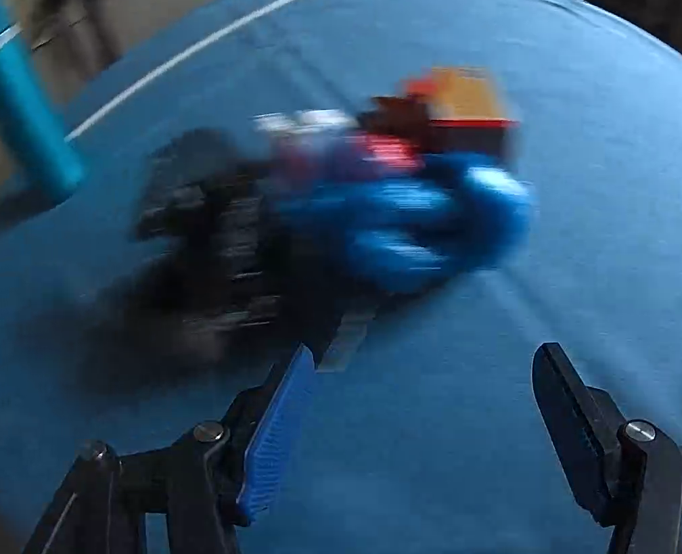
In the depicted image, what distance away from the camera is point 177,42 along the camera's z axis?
1.657ft

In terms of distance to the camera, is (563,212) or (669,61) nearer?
(563,212)

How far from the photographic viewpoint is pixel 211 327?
201 mm

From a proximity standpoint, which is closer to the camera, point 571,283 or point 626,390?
point 626,390

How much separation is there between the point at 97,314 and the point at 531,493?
0.289 metres

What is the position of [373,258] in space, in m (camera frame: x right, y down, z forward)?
(0.014, -0.008, 0.180)

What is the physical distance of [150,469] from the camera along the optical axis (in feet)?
0.249

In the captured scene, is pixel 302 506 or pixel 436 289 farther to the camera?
pixel 436 289

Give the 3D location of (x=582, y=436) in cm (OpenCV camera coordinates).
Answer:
(4.9, 3.5, 7.2)

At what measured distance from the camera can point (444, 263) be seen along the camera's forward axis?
195 mm

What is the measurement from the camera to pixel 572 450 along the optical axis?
77 mm

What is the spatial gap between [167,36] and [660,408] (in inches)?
28.61

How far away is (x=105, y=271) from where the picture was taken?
0.281 meters

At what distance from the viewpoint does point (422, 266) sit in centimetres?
18.9

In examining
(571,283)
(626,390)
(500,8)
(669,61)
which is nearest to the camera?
(626,390)

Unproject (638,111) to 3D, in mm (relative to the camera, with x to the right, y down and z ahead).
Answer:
(272, -153, 290)

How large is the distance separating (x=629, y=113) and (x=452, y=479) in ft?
1.126

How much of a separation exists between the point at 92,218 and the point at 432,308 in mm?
297

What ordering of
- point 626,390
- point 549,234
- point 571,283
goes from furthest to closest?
point 549,234 > point 571,283 > point 626,390

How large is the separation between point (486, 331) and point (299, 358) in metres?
0.135

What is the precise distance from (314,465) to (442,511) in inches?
2.54

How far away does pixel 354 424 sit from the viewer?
7.79 inches

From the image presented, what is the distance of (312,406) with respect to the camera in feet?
0.678
